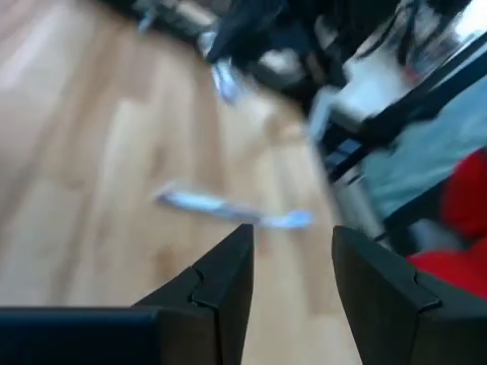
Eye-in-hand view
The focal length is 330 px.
Prompt: Is the gripper going to be short of the plastic-wrapped toothbrush @ column 204, row 203 even after moving 100 mm in the direction it points? Answer yes or no.
Response: yes

Prompt: Left of the end effector or right of it, where's the plastic-wrapped toothbrush @ column 204, row 203?
Response: left

